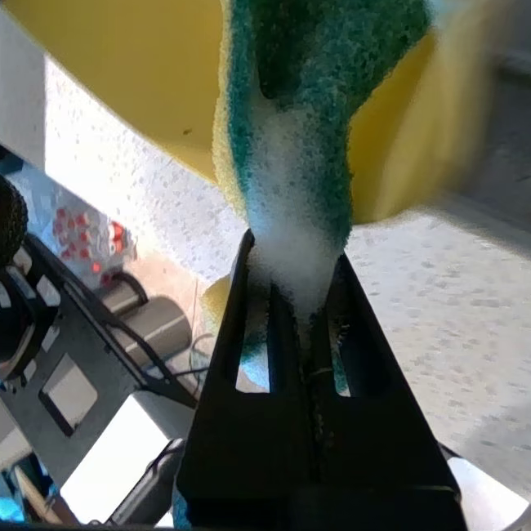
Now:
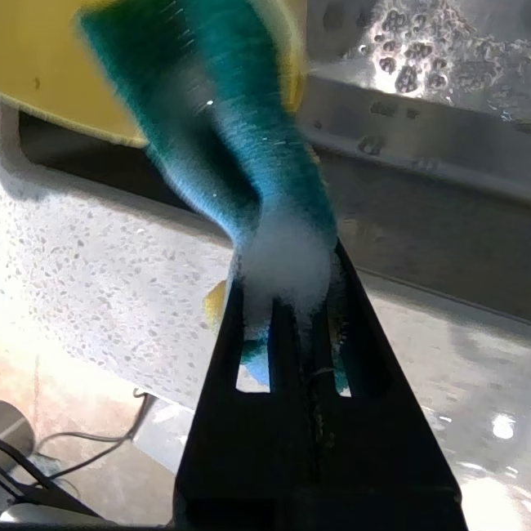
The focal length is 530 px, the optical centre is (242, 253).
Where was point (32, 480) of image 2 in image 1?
[160, 375]
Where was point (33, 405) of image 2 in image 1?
[192, 305]
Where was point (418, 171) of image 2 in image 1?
out of view
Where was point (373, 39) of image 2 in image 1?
out of view
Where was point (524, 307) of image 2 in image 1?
out of view
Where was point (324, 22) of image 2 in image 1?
out of view
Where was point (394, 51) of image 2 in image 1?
out of view
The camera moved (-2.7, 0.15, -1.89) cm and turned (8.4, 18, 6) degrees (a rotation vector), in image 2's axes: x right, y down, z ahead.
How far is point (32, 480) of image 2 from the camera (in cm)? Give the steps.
In image 1: (160, 375)
Lens distortion: small
Corrected for the turn = (160, 375) rotated by (-8.4, -18, -6) degrees = (-14, 498)
Shift in x = -14 - 32 = -46 px
Pixels from centre = -14 - 242 = -256 px
Depth = (focal length · move right - pixels from centre · move ahead) / shift = (530 · (-2.7) - (-256) · (-1.89)) / (-46) = (-1431 - 483.84) / (-46) = -1914.84 / (-46) = 41.6 cm
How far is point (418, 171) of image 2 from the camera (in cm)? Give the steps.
In image 1: out of view, so can't triangulate
Estimated depth ≈ 38.6 cm
